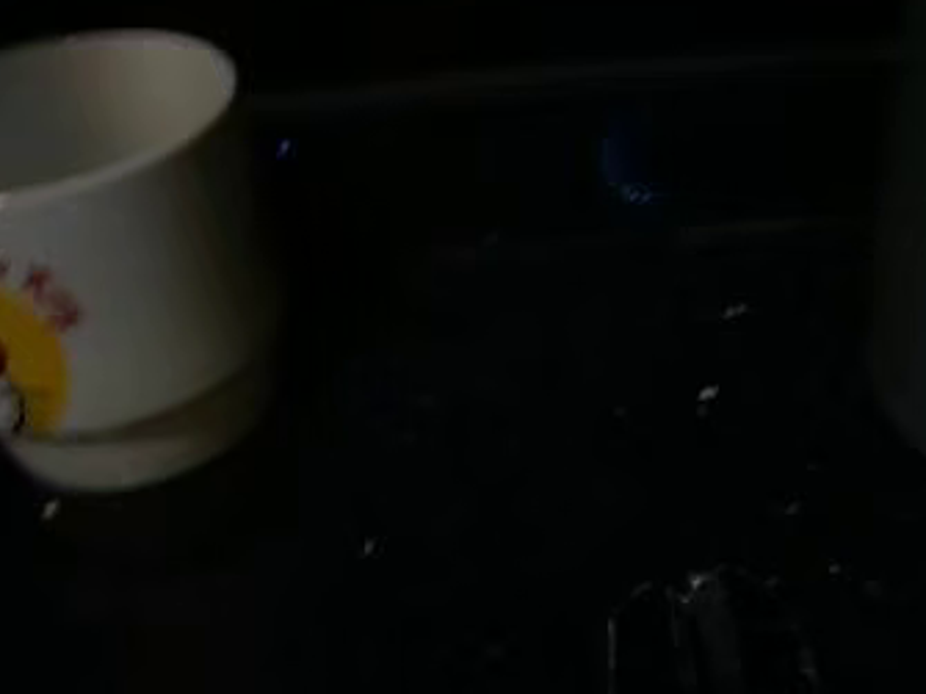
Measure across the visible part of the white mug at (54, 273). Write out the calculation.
Real size ≈ 10.1 cm
Endpoints: (13, 51), (96, 491)
Size in the image = √((96 − 13)² + (491 − 51)²) = 448 px
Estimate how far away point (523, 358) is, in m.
0.29
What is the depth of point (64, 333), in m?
0.22
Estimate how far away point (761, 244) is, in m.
0.33
